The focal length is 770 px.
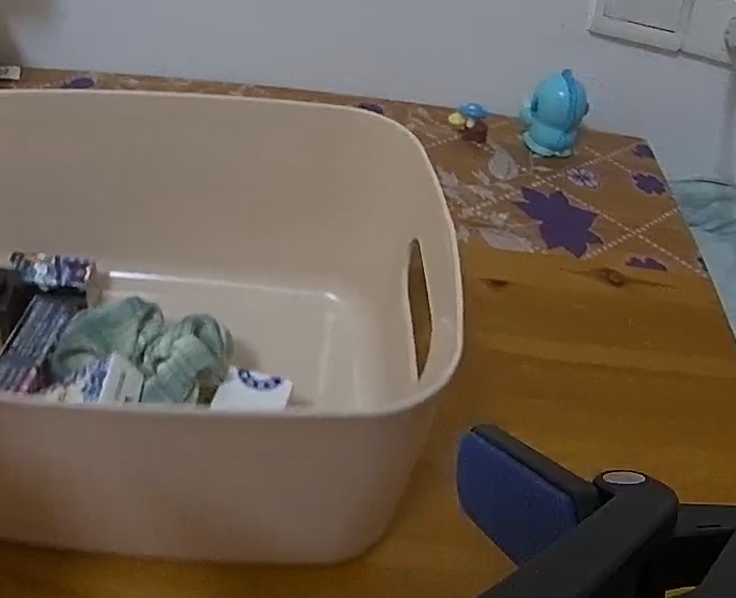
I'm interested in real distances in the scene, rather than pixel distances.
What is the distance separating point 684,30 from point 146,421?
0.573m

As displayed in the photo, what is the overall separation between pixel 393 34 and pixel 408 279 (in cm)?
32.3

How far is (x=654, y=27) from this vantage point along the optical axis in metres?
0.599

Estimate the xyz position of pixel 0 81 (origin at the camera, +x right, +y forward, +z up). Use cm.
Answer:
(-31.6, 60.6, 19.0)

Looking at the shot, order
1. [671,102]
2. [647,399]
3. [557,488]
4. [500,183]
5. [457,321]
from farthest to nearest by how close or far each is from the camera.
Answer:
1. [671,102]
2. [500,183]
3. [647,399]
4. [457,321]
5. [557,488]

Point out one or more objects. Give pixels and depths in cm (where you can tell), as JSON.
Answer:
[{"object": "wall socket", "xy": [695, 0], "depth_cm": 58.0}, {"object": "dark long box", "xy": [32, 338], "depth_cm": 36.0}, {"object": "white card", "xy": [254, 390]}, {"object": "blue toy", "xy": [555, 114], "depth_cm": 58.4}, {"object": "beige plastic bin", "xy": [394, 166], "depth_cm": 37.4}, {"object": "blue-and-white patterned pack", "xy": [103, 382]}]

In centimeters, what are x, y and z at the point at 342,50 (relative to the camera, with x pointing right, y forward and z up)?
(-1.7, 62.7, 20.6)

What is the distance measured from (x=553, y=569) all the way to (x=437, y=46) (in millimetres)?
596

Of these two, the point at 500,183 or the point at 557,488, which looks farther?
the point at 500,183

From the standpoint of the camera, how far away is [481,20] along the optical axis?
1.992 ft

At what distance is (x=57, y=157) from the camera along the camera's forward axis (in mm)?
376

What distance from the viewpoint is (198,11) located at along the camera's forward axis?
1.982ft

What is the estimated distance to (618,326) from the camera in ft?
1.522

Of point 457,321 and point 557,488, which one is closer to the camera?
point 557,488

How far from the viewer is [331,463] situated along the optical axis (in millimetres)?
242

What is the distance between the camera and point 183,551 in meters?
0.287

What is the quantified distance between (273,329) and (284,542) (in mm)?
153

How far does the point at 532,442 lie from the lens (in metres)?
0.387
